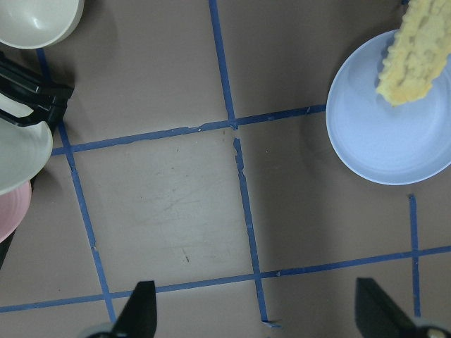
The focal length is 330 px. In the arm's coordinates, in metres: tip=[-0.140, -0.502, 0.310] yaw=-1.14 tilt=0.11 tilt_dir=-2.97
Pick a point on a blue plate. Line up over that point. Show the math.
Blue plate: pixel (380, 133)
Where the gripper would land: (242, 163)
Error right in the picture ≈ 0.191 m
Error up in the picture ≈ 0.043 m
Picture right, in the arm's axes = (cos(yaw), sin(yaw)) = (cos(-1.14), sin(-1.14)) = (0.418, -0.909)
Picture up, in the arm's axes = (-sin(yaw), cos(yaw)) = (0.909, 0.418)
Move = error right · picture right + error up · picture up = 0.191 · (0.418, -0.909) + 0.043 · (0.909, 0.418) = (0.119, -0.156) m
Goal = tip + move = (-0.140, -0.502) + (0.119, -0.156) = (-0.021, -0.658) m
Distance to move = √(0.119² + (-0.156)²) = 0.196 m
Lined up already (within 0.02 m)? 0.196 ≥ 0.02, so no
